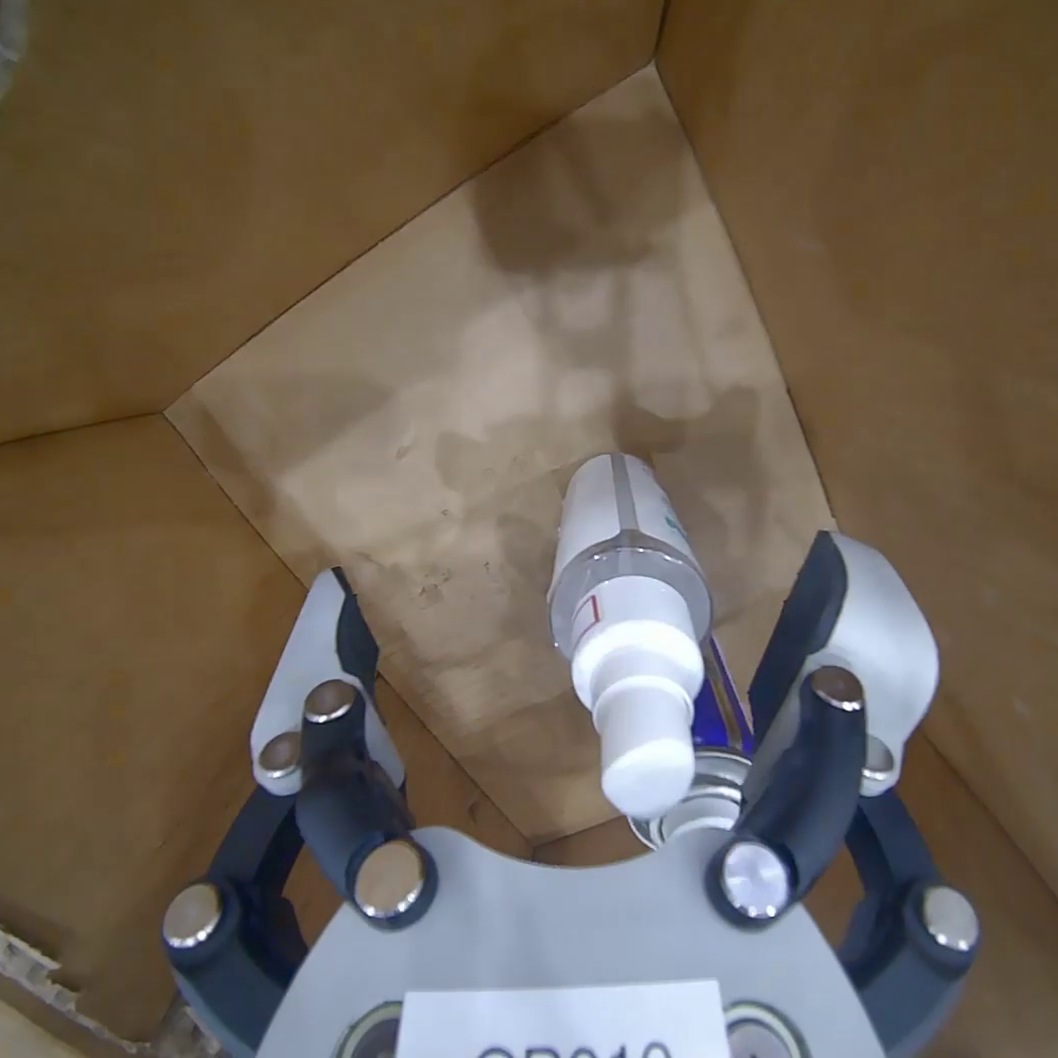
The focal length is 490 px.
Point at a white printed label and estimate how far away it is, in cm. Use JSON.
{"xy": [675, 1019], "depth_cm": 4.8}
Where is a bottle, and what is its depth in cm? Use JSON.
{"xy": [631, 607], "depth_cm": 9.2}
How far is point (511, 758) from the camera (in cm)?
25.8
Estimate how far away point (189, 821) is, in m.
0.14
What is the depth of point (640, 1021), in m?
0.05
